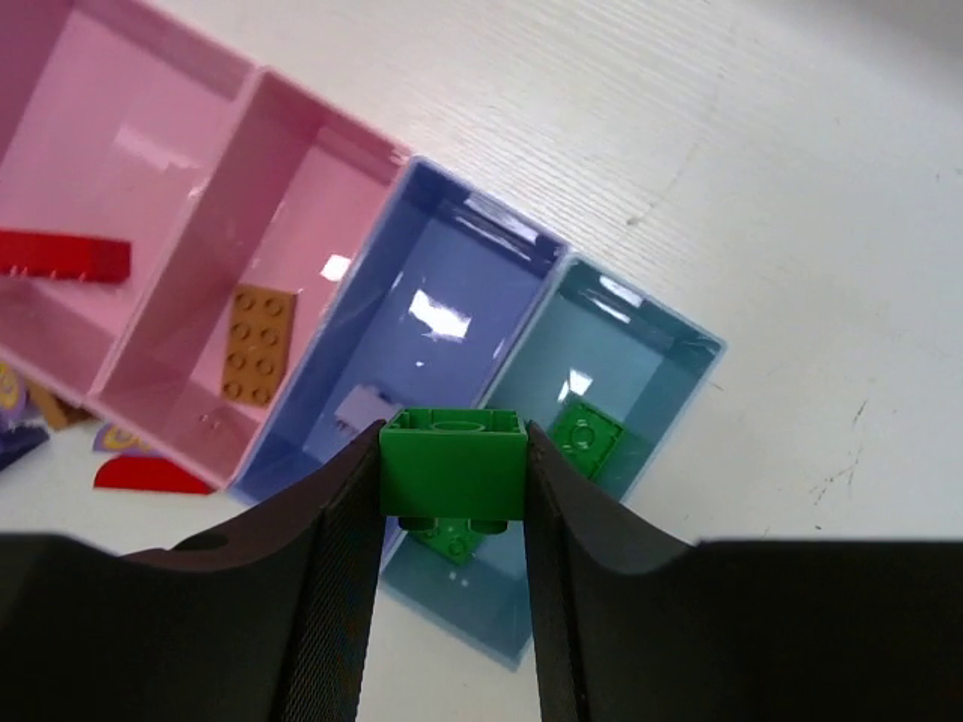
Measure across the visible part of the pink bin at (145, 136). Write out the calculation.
Real size ≈ 16.5 cm
Edge pixels: (39, 379), (223, 49)
Size in the image = √((223 − 39)² + (379 − 49)²) = 378 px
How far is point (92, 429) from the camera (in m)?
0.338
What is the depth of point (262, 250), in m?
0.317
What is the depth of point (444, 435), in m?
0.125
